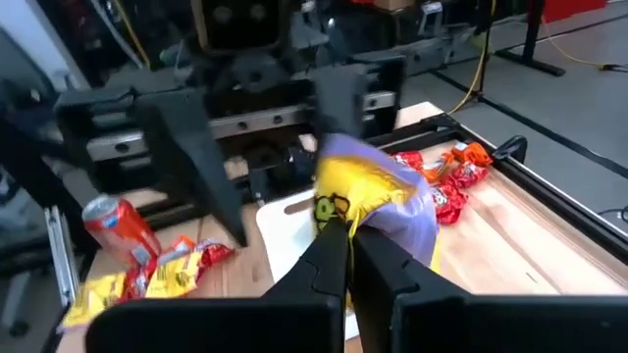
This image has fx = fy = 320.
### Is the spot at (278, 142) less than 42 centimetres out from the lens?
yep

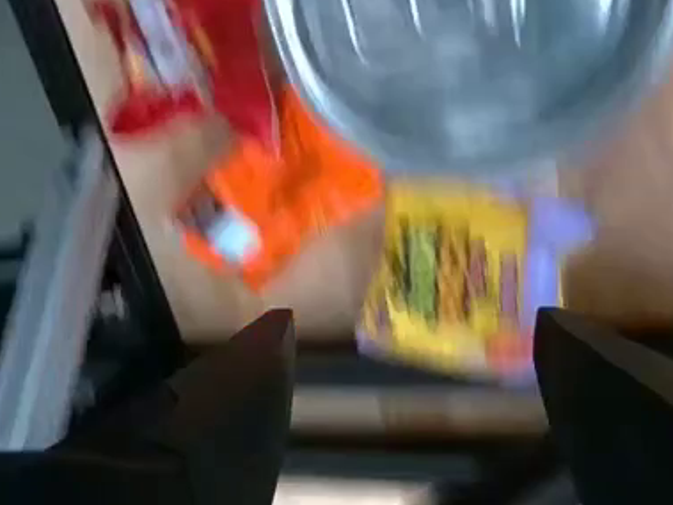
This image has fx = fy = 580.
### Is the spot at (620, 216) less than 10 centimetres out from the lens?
nope

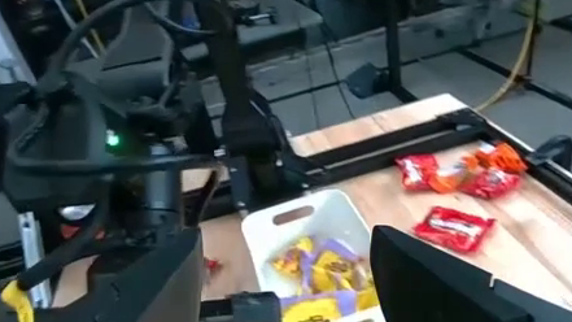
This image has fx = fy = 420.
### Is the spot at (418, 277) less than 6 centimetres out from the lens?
nope

